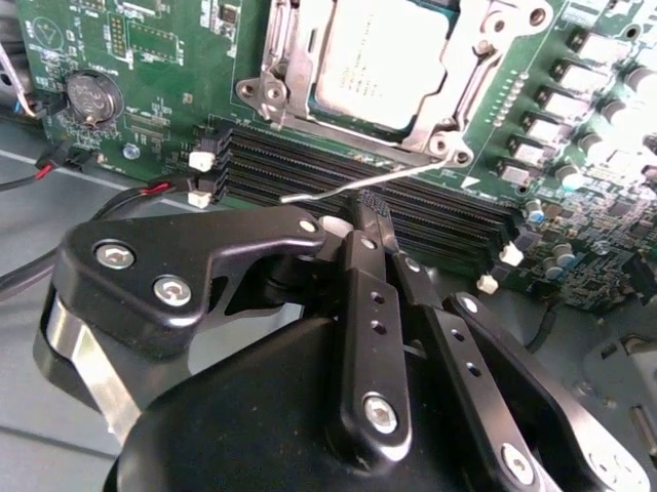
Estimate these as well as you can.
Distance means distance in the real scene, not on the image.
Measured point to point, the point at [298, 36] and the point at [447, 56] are 2.1 inches apart.
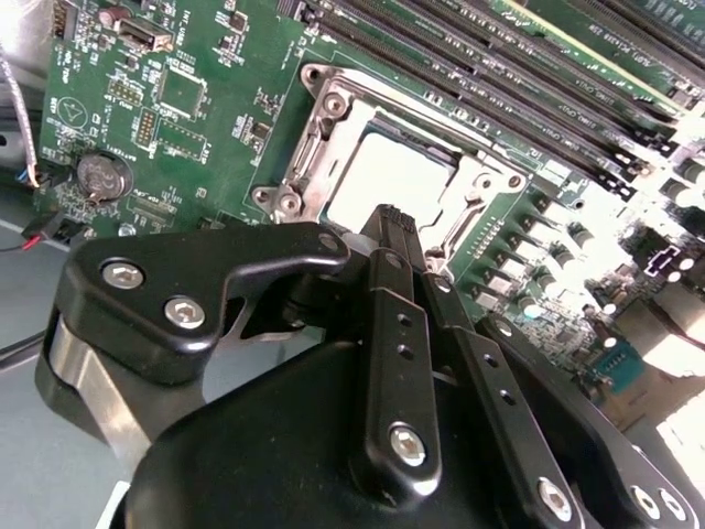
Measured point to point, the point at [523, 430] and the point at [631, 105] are 5.7 inches apart.
